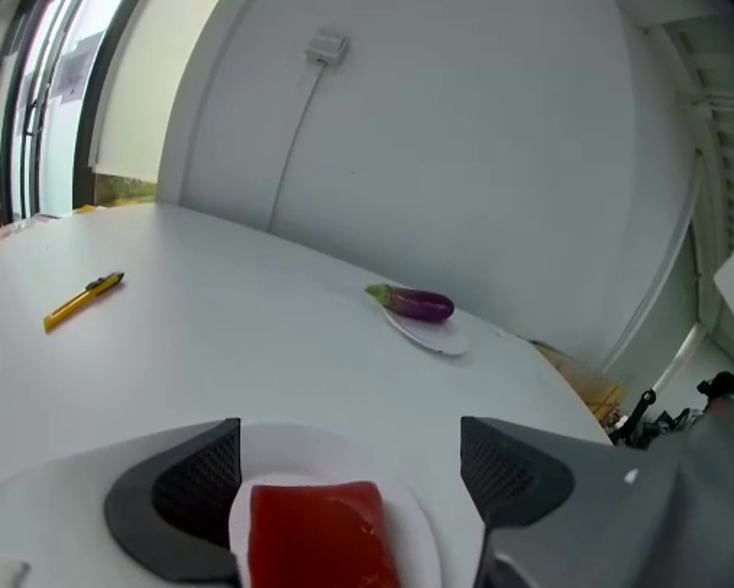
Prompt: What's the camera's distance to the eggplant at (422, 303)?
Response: Approx. 32.5 centimeters

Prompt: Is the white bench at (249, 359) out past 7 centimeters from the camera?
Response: Yes

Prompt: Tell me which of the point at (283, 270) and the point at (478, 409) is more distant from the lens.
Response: The point at (283, 270)

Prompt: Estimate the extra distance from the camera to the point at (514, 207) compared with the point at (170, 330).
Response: Approx. 41.7 centimeters

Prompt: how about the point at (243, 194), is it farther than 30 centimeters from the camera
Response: Yes

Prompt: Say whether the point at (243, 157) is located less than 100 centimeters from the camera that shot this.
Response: Yes

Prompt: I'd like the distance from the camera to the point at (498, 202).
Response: Approx. 54.9 centimeters

